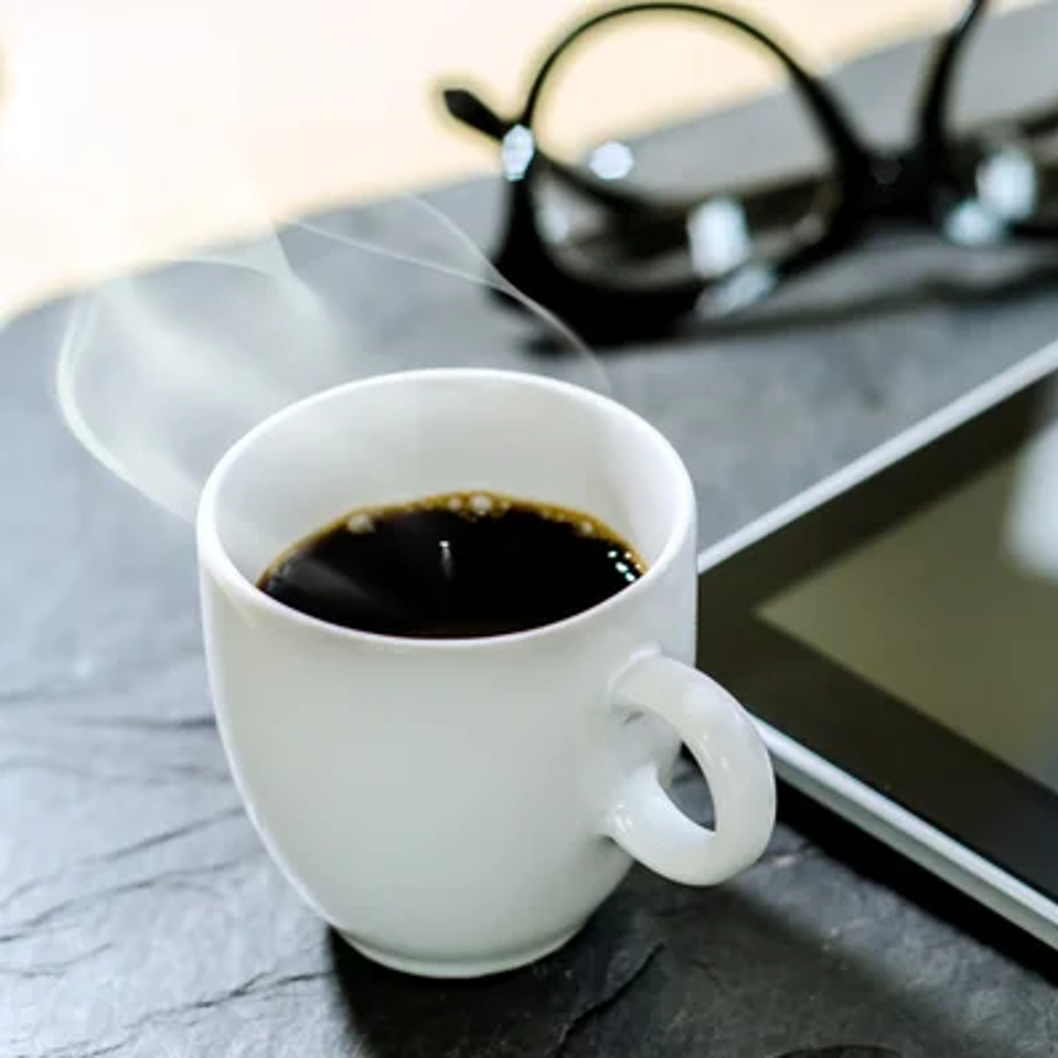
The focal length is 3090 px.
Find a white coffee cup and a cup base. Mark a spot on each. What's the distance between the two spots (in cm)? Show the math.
White coffee cup: at (486, 723), depth ≈ 38.9 cm
Cup base: at (459, 963), depth ≈ 42.6 cm
Offset in the image plane ≈ 3.6 cm
Depth offset = 42.6 - 38.9 = 3.7 cm
Straight-line distance = √(offset in the image plane² + depth offset²) = √(3.6² + 3.7²) = 5.2 cm
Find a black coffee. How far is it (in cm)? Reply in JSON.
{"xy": [454, 568], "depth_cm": 42.8}
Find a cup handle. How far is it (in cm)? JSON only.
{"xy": [718, 763], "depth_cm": 39.0}
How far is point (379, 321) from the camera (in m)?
0.570
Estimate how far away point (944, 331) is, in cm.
58.5
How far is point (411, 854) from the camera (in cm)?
40.1
